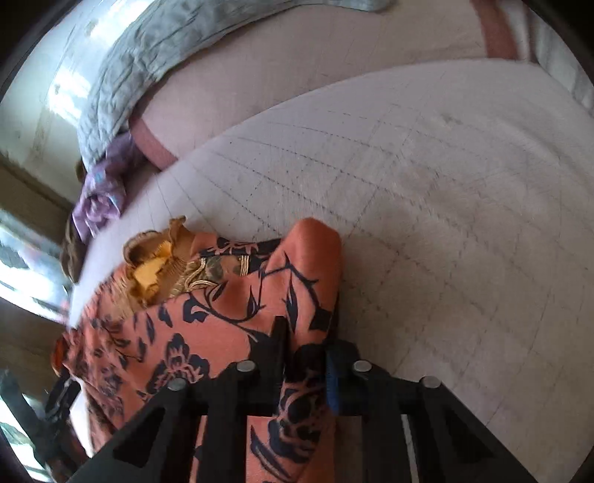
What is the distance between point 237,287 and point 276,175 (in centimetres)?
11.8

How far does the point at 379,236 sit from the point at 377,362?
0.080 metres

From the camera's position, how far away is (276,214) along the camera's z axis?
0.630ft

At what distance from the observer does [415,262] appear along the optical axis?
13.0 cm

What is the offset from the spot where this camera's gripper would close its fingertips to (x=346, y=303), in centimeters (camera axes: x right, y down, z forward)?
(2.8, -0.9, 1.0)

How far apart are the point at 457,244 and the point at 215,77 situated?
0.351 meters

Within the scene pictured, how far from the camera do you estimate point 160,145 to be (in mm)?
357

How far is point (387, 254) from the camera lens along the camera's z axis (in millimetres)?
139

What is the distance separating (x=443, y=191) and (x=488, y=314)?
9.0 centimetres

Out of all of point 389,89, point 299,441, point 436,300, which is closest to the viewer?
point 299,441

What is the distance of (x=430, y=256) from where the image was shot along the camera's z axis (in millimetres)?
126

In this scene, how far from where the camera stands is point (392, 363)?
0.374 ft

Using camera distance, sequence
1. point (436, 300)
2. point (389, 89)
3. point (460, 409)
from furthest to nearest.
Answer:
point (389, 89), point (436, 300), point (460, 409)

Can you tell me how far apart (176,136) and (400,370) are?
1.518ft

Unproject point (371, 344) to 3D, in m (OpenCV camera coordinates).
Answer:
(0.042, 0.050, 0.124)

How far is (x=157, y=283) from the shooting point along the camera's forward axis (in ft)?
0.651

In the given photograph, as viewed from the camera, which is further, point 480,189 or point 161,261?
point 161,261

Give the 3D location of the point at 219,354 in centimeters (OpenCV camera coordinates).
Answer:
(-5.3, 6.2, 13.5)

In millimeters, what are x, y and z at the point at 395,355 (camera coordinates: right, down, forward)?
(55, 54, 115)

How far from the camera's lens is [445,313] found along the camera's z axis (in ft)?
0.364

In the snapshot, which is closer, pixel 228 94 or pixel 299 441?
pixel 299 441

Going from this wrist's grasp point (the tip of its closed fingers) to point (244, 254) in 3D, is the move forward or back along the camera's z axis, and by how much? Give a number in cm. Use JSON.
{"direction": "forward", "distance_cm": 4.1}

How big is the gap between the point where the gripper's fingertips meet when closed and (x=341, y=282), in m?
0.038

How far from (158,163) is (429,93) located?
20.09 inches

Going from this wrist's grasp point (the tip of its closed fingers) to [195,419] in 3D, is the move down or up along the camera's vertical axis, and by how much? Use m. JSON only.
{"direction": "down", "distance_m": 0.021}

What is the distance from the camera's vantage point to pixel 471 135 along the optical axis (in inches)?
5.45

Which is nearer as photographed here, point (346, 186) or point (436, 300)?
point (436, 300)
